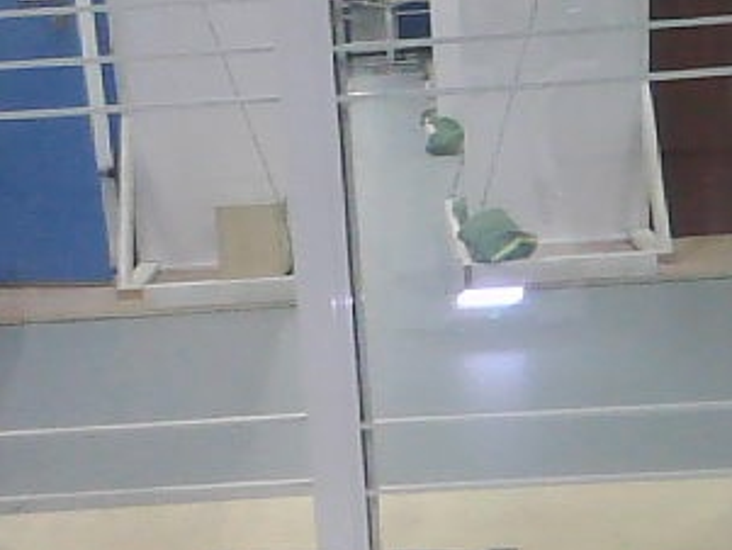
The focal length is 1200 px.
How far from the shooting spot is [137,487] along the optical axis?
5.760ft

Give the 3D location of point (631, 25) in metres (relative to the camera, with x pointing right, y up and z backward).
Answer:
(0.338, 0.317, -1.560)

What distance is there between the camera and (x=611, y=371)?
5.482ft

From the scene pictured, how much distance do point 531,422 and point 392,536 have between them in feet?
0.86

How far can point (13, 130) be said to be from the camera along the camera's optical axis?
1.64 metres

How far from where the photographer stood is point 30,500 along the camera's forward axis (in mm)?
1767

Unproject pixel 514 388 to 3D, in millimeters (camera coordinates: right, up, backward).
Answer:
(208, -160, -1679)

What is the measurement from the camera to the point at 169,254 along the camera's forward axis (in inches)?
65.64

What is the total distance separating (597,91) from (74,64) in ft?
2.26

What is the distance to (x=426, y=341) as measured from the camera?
1.67 m

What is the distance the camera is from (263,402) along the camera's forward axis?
1717mm

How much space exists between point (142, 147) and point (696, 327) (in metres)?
0.80

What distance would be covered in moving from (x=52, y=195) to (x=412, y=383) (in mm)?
560

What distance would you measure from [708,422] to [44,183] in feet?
3.21

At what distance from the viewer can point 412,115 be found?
1594 mm

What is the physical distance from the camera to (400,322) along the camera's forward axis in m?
1.67

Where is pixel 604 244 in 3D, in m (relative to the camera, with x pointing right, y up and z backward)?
(0.322, 0.040, -1.629)

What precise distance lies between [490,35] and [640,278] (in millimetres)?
387
